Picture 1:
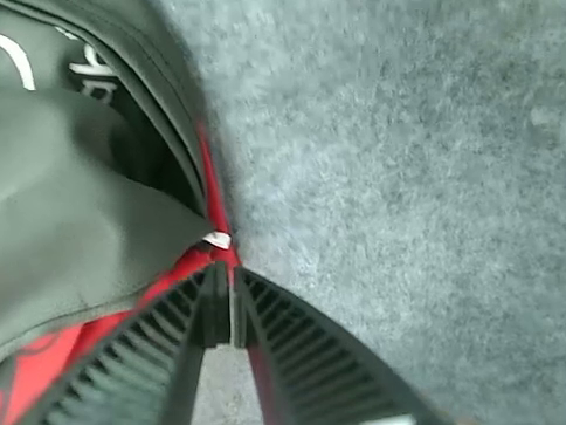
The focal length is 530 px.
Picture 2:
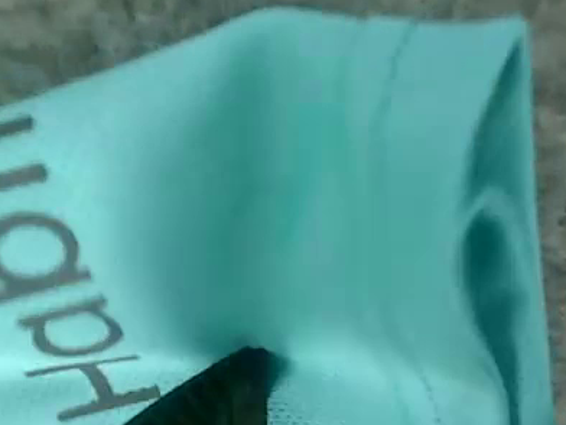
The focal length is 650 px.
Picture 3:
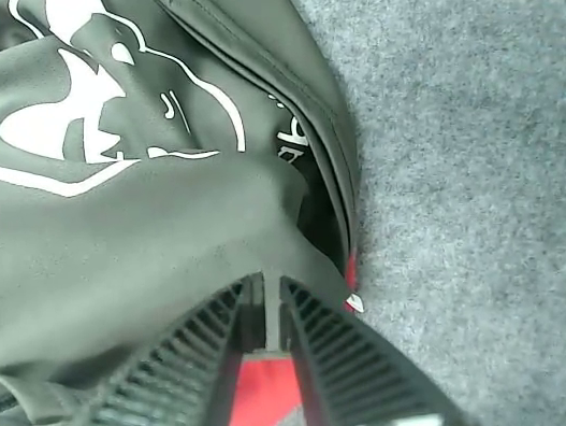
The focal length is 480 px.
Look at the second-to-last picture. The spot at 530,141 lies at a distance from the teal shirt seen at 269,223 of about 4.5 centimeters.
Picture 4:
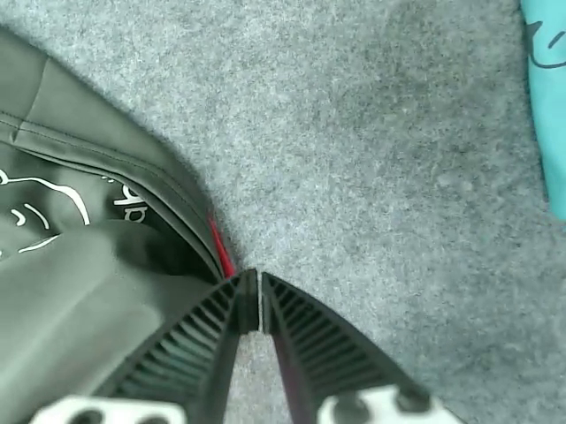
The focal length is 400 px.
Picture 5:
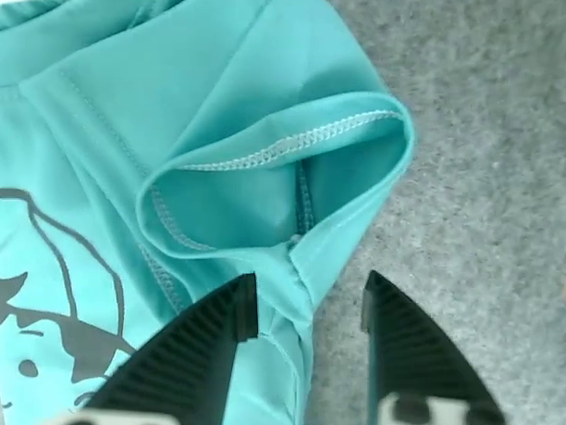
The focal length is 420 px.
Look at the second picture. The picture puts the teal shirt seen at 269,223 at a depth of 11.4 centimeters.
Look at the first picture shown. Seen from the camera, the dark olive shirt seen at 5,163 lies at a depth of 16.6 centimeters.
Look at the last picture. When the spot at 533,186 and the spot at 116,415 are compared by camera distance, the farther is the spot at 533,186.
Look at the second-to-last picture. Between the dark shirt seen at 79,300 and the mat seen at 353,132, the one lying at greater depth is the mat.
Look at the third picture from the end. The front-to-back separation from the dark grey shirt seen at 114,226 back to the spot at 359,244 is 7.6 centimeters.
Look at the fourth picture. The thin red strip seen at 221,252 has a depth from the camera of 25.1 centimeters.
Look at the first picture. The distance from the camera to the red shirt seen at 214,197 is 23.1 centimeters.
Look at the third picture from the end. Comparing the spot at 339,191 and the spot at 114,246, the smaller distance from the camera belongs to the spot at 114,246.
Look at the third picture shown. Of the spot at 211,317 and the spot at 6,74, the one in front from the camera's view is the spot at 211,317.
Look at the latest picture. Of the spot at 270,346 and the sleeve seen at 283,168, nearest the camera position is the sleeve seen at 283,168.
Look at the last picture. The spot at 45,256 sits 17.4 centimeters from the camera.
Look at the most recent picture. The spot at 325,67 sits 14.4 centimeters from the camera.
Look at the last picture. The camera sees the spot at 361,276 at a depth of 18.4 centimeters.
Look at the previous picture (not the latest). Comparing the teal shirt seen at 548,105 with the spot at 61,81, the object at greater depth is the spot at 61,81.
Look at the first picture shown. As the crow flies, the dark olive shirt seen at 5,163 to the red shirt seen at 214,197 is 8.8 centimeters.
